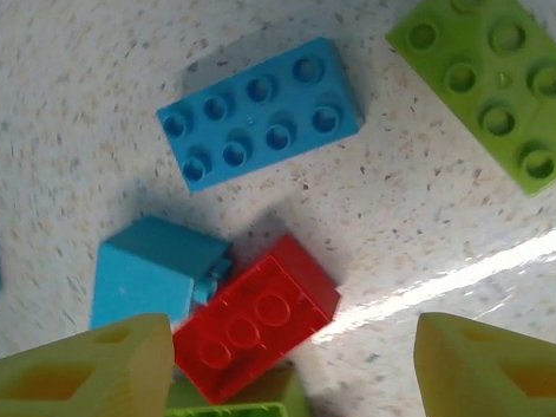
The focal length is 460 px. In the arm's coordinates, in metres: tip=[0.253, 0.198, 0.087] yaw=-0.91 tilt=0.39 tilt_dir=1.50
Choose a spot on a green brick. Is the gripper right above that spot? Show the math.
Green brick: at (475, 45)
Where the gripper would land: (355, 218)
Error right in the picture ≈ 0.035 m
Error up in the picture ≈ 0.059 m
Picture right, in the arm's axes = (cos(yaw), sin(yaw)) = (cos(-0.91), sin(-0.91)) = (0.614, -0.790)
Picture up, in the arm's axes = (-sin(yaw), cos(yaw)) = (0.790, 0.614)
Move = error right · picture right + error up · picture up = 0.035 · (0.614, -0.790) + 0.059 · (0.790, 0.614) = (0.068, 0.009) m
New position = tip + move = (0.253, 0.198) + (0.068, 0.009) = (0.321, 0.207) m
Distance to move = √(0.068² + 0.009²) = 0.069 m
Lined up (within 0.02 m)? 0.069 ≥ 0.02, so no
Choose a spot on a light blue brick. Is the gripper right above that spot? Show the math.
Light blue brick: at (288, 106)
Where the gripper would land: (355, 218)
Error right in the picture ≈ -0.019 m
Error up in the picture ≈ 0.041 m
Picture right, in the arm's axes = (cos(yaw), sin(yaw)) = (cos(-0.91), sin(-0.91)) = (0.614, -0.790)
Picture up, in the arm's axes = (-sin(yaw), cos(yaw)) = (0.790, 0.614)
Move = error right · picture right + error up · picture up = -0.019 · (0.614, -0.790) + 0.041 · (0.790, 0.614) = (0.021, 0.040) m
New position = tip + move = (0.253, 0.198) + (0.021, 0.040) = (0.274, 0.238) m
Distance to move = √(0.021² + 0.040²) = 0.045 m
Lined up (within 0.02 m)? 0.045 ≥ 0.02, so no
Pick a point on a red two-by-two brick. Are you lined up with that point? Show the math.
Red two-by-two brick: at (282, 299)
Where the gripper would land: (355, 218)
Error right in the picture ≈ -0.022 m
Error up in the picture ≈ -0.025 m
Picture right, in the arm's axes = (cos(yaw), sin(yaw)) = (cos(-0.91), sin(-0.91)) = (0.614, -0.790)
Picture up, in the arm's axes = (-sin(yaw), cos(yaw)) = (0.790, 0.614)
Move = error right · picture right + error up · picture up = -0.022 · (0.614, -0.790) + (-0.025) · (0.790, 0.614) = (-0.033, 0.002) m
New position = tip + move = (0.253, 0.198) + (-0.033, 0.002) = (0.220, 0.200) m
Distance to move = √((-0.033)² + 0.002²) = 0.033 m
Lined up (within 0.02 m)? 0.033 ≥ 0.02, so no
